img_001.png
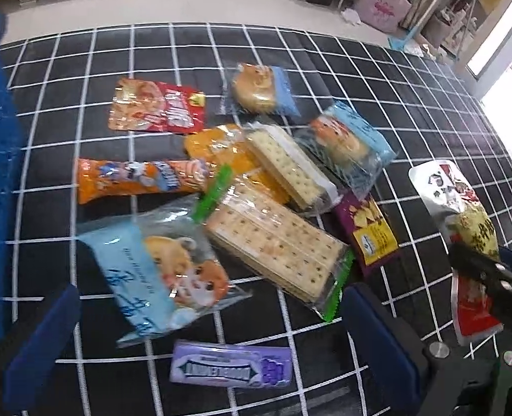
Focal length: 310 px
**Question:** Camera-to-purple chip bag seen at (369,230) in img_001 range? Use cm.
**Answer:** The camera is 25.8 centimetres from the purple chip bag seen at (369,230) in img_001.

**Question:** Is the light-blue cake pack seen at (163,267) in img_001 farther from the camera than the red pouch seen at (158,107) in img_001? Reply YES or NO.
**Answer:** NO.

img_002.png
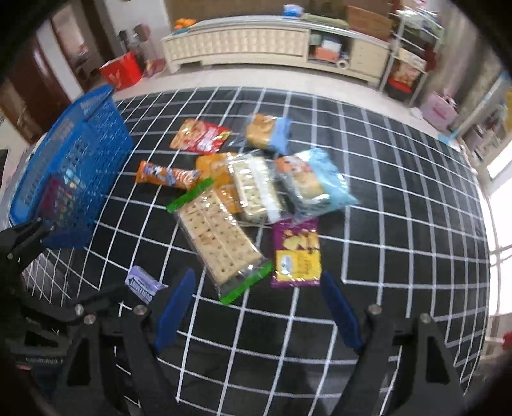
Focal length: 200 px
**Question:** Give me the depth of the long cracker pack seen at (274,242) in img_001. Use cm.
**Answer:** Roughly 22.7 centimetres from the viewpoint.

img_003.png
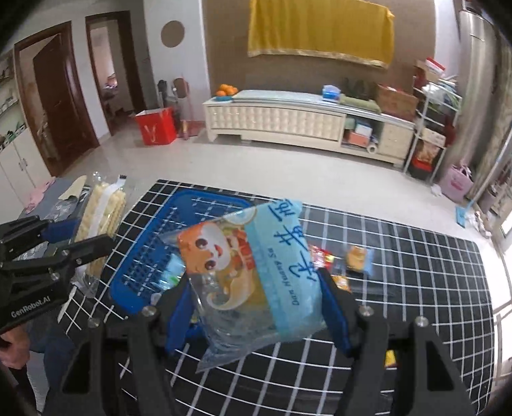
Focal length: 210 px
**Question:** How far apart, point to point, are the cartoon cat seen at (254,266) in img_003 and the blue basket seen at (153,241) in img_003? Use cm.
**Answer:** That's roughly 30.7 centimetres.

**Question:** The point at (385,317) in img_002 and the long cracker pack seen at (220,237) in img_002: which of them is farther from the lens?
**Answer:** the long cracker pack seen at (220,237) in img_002

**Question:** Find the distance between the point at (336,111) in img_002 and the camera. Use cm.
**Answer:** I'd say 29.8 centimetres.

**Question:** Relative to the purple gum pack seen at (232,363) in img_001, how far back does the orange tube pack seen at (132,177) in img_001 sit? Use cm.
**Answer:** My estimate is 3.4 centimetres.

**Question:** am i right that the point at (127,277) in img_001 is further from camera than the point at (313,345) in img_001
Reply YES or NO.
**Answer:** NO.

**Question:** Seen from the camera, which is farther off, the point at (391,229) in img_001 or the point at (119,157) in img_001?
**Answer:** My answer is the point at (391,229) in img_001.

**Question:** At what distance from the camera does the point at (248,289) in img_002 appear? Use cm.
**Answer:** 19.2 centimetres, roughly.

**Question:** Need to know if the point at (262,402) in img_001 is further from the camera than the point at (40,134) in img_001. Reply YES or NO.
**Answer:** NO.

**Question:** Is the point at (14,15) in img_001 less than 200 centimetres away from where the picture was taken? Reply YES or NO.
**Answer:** YES.

